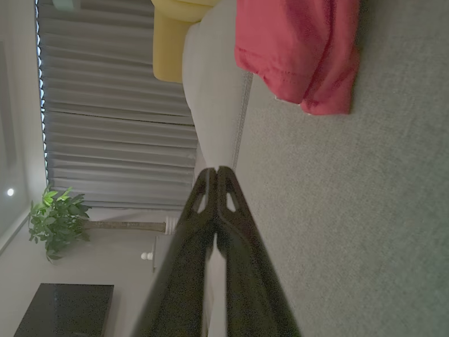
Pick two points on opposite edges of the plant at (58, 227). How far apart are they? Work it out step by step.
Physical span ≈ 74.8 cm
Edges: (57, 259), (60, 194)
Span in the image = √((60 − 57)² + (259 − 194)²) = 65 px
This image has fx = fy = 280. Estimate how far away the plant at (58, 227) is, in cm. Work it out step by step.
Depth = focal length × physical span ÷ span in the image = 280 × 74.8 ÷ 65 = 322.2 cm
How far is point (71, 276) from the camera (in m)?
2.995
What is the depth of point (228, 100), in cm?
63.5
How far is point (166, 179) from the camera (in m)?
4.153
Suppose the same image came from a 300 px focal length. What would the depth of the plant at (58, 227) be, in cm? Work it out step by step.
Depth = focal length × physical span ÷ span in the image = 300 × 74.8 ÷ 65 = 345.2 cm
